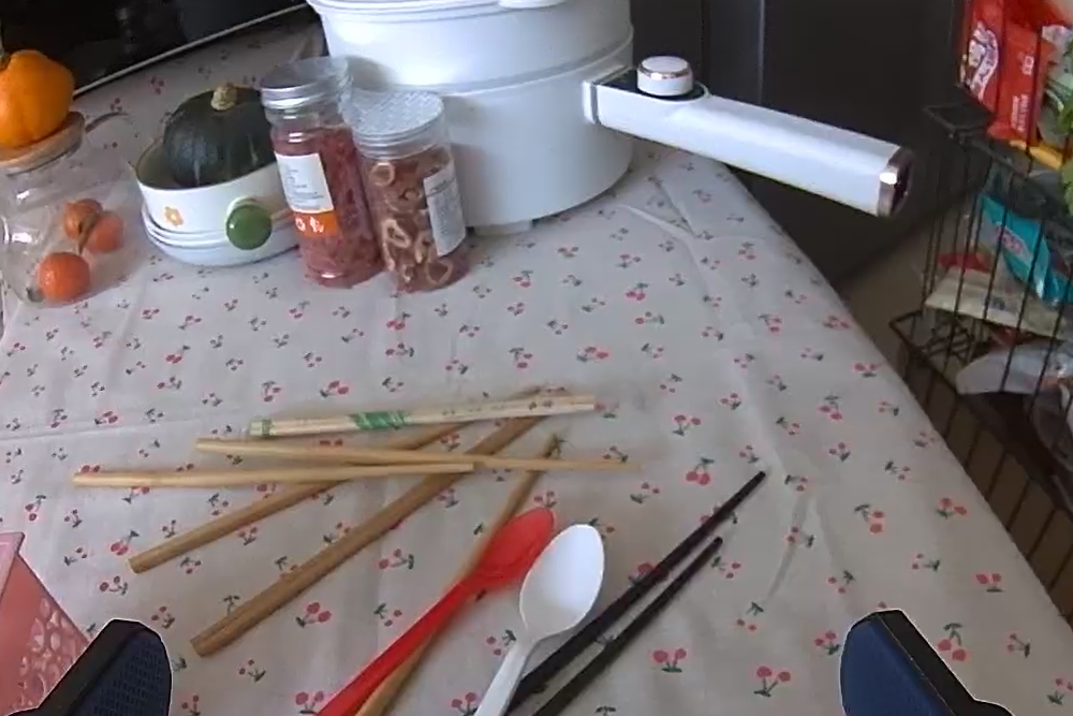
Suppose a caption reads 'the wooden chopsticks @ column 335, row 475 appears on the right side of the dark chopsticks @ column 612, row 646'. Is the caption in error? yes
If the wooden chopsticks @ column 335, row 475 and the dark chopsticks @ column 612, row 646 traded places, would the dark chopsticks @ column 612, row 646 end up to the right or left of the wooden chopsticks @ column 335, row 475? left
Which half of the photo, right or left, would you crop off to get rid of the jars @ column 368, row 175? left
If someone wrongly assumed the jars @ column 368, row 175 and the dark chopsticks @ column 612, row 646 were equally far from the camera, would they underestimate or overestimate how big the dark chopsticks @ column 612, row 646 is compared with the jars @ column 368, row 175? overestimate
